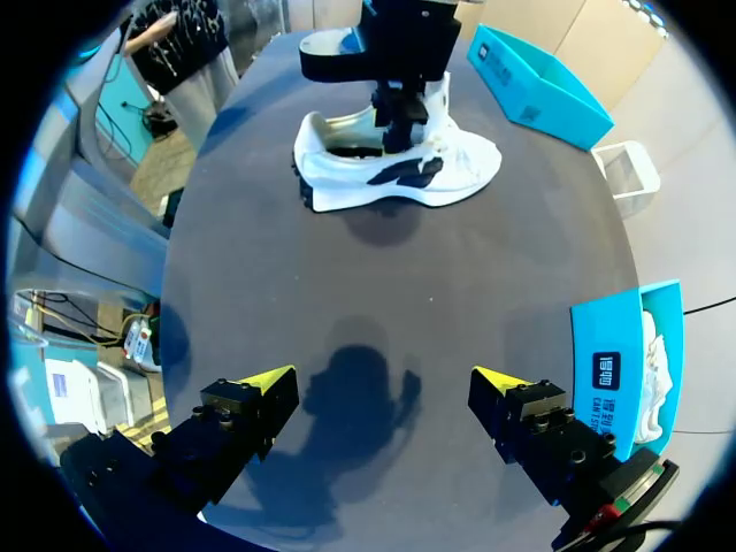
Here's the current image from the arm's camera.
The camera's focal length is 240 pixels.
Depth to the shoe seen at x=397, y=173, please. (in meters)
0.256 meters
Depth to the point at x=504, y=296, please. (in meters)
0.300 meters
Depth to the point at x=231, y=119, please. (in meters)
0.337 meters
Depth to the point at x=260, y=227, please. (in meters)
0.291 meters
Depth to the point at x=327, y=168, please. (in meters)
0.233 meters
